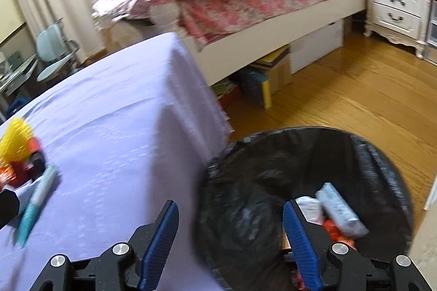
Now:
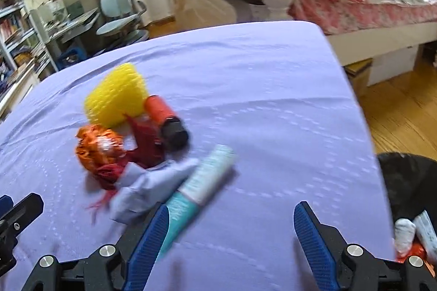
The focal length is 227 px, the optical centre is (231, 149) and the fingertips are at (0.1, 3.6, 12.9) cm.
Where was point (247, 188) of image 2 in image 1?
[63, 191]
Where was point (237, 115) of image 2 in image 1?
[74, 138]
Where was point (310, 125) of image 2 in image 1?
[110, 132]
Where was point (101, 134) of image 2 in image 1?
[3, 172]
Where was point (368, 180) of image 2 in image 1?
[132, 167]
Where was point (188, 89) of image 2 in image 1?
[58, 125]
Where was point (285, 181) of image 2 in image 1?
[81, 181]
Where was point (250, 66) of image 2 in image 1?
[96, 94]
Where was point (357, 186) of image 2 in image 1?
[123, 174]
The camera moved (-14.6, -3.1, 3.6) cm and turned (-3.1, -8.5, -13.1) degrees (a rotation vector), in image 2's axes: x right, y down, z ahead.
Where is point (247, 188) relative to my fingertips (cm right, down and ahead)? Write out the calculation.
Same point in image 1: (63, 191)
Lens distortion: too large to triangulate
Depth: about 15.2 cm
Right of the camera = (x - centre x) * depth / focal length = (247 - 231) * 15.2 / 227 = 1.1 cm
Down from the camera = (y - centre y) * depth / focal length = (188 - 149) * 15.2 / 227 = 2.6 cm
Offset = (right, down, depth) - fingertips = (1.1, 2.6, 15.2) - (0.1, 3.6, 12.9) = (1.0, -1.0, 2.3) cm
If I closed now, would that point be between the fingertips? no
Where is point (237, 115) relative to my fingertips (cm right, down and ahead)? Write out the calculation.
Same point in image 1: (74, 138)
Lens distortion: too large to triangulate
Depth: about 20.2 cm
Right of the camera = (x - centre x) * depth / focal length = (237 - 231) * 20.2 / 227 = 0.5 cm
Down from the camera = (y - centre y) * depth / focal length = (115 - 149) * 20.2 / 227 = -3.0 cm
Offset = (right, down, depth) - fingertips = (0.5, -3.0, 20.2) - (0.1, 3.6, 12.9) = (0.4, -6.6, 7.3) cm
If I closed now, would that point be between the fingertips? no
